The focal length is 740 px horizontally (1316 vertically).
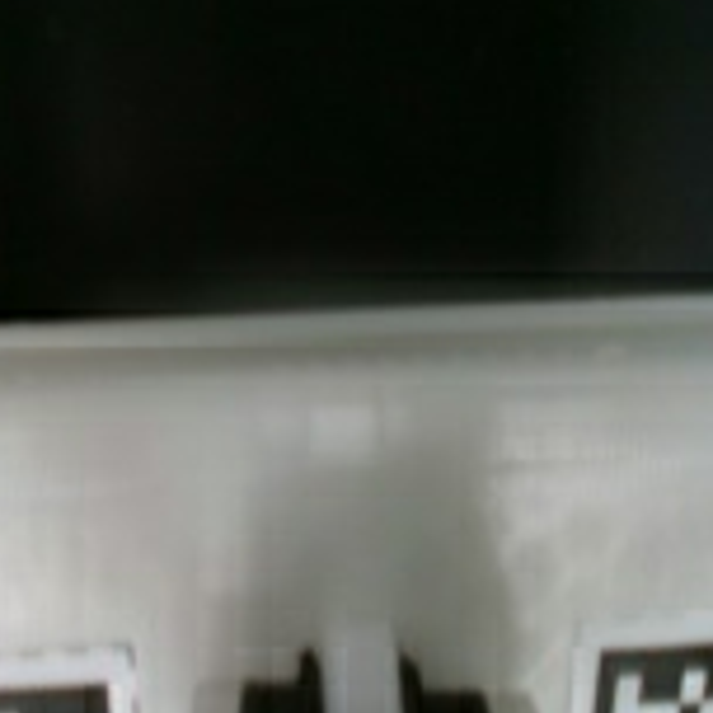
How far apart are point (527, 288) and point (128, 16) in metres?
0.077

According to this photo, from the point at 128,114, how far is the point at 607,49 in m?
0.082

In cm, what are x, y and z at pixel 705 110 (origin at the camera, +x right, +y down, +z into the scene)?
(6.1, -2.4, 13.4)

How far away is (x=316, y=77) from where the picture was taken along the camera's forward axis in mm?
126

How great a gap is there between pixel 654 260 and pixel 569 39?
0.100ft

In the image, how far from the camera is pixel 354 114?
129mm

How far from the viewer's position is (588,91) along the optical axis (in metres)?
0.131

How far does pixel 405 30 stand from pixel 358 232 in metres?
0.022

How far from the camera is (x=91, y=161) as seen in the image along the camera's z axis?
127mm

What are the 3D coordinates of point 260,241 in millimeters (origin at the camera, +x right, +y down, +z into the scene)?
(-17, -12, 134)

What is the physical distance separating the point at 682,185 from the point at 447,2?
1.90 inches

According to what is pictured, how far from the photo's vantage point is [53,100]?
12.3cm

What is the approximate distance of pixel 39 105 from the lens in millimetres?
123

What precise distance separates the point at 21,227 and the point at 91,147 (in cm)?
1.6

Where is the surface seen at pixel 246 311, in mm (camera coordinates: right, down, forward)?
(-21, -5, 137)

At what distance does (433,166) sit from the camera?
13.3cm

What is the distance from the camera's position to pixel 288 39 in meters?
0.124

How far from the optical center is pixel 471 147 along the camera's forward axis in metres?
0.132
